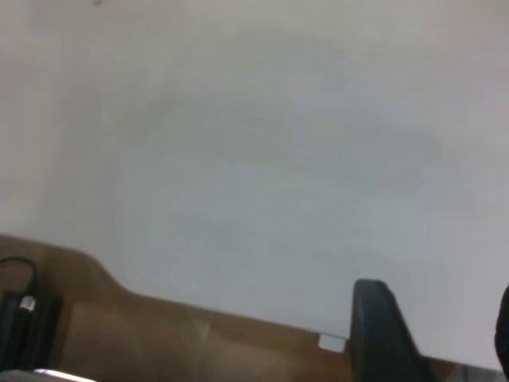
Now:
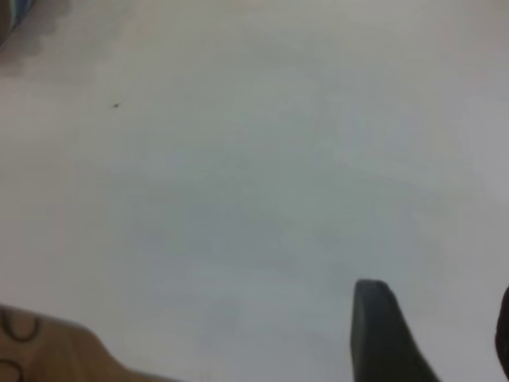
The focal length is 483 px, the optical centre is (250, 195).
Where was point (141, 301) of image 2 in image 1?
[145, 225]
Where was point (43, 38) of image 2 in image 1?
out of view
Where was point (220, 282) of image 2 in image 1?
[227, 203]
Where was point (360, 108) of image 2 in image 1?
out of view
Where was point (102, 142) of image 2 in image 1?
[86, 47]
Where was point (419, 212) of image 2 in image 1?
[442, 119]
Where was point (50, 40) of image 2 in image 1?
out of view
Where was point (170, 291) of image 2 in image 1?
[175, 214]
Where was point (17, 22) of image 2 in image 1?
out of view
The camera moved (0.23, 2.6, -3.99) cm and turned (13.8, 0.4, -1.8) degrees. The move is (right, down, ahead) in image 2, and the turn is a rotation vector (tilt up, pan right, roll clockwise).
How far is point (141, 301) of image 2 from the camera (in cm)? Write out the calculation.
Match in image 1: (145, 225)
Lens distortion: small
Corrected for the turn = (145, 225) rotated by (-13.8, -0.4, 1.8) degrees = (134, 342)
Shift in y = 342 - 301 = 41 px
Pixels from centre = 342 - 195 = 147 px
Depth = (focal length * move down - pixels from centre * move ahead) / shift = (483 * 2.6 - 147 * (-3.99)) / 41 = (1255.8 - (-586.53)) / 41 = 1842.33 / 41 = 44.9 cm
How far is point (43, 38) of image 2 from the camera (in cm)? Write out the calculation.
Match in image 1: out of view, so can't triangulate
Depth ~ 61.5 cm
